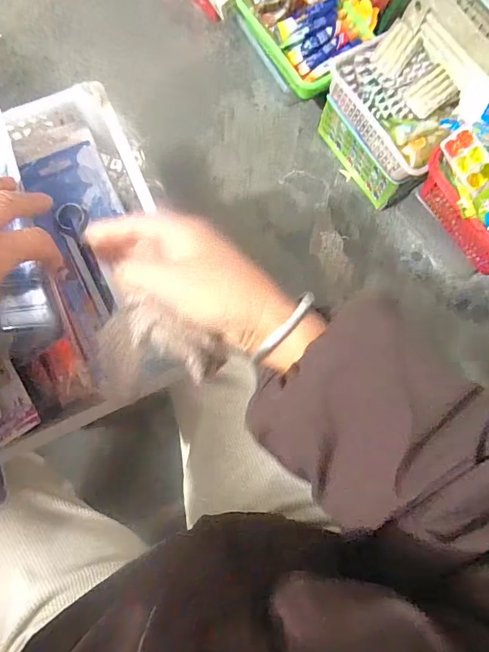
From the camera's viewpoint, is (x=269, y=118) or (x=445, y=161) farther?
(x=269, y=118)

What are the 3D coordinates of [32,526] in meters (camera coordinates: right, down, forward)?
(-0.228, 0.216, 0.441)

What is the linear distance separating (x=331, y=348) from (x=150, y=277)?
720mm

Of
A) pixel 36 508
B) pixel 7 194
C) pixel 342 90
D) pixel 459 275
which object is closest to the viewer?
pixel 7 194

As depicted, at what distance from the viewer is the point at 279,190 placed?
916mm

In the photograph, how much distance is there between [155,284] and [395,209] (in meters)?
0.776

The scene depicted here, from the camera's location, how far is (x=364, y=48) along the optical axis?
30.52 inches

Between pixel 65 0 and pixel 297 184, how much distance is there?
69.0 cm

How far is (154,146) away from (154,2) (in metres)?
0.357

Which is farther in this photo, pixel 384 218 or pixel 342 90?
pixel 384 218

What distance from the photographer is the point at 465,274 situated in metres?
0.867

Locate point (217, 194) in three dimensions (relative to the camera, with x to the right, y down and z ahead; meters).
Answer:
(-0.061, -0.299, 0.934)

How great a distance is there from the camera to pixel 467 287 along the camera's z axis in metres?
0.871

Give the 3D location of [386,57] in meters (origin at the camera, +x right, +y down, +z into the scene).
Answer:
(0.266, -0.503, 0.770)

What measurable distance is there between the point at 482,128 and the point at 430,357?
449mm

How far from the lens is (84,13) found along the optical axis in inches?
37.40

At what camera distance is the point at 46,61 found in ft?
3.031

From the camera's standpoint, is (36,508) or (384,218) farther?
(384,218)

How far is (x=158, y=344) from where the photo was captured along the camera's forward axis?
25.5 centimetres

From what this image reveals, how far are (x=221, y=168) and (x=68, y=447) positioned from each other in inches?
26.12

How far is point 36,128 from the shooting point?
39.0 centimetres

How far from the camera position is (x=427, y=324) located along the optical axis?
35.10 inches

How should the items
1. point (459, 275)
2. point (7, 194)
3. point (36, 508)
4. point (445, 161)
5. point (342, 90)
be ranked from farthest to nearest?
point (459, 275) > point (342, 90) > point (445, 161) > point (36, 508) > point (7, 194)
